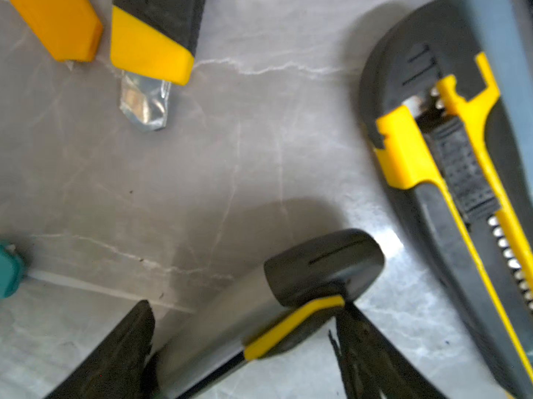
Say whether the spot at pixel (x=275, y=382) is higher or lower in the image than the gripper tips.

The spot at pixel (x=275, y=382) is lower in the image.

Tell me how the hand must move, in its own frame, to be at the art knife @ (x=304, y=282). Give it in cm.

Right: 2 centimeters, then up: 3 centimeters, then back: 1 centimeter.

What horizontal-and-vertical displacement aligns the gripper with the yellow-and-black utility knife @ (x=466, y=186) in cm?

Right: 6 centimeters, then up: 5 centimeters.

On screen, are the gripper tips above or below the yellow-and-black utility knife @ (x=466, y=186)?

The gripper tips appear below the yellow-and-black utility knife @ (x=466, y=186) in the image.

